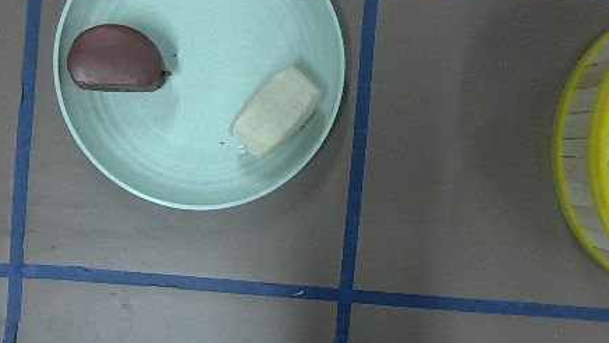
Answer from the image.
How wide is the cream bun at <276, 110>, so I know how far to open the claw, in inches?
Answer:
Approximately 1.5 inches
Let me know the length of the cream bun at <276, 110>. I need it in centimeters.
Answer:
Approximately 6.2 centimeters
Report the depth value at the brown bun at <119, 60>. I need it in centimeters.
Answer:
Approximately 42.7 centimeters
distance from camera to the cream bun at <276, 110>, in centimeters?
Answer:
Approximately 42.4 centimeters
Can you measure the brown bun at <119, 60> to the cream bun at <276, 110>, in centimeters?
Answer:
Approximately 10.9 centimeters
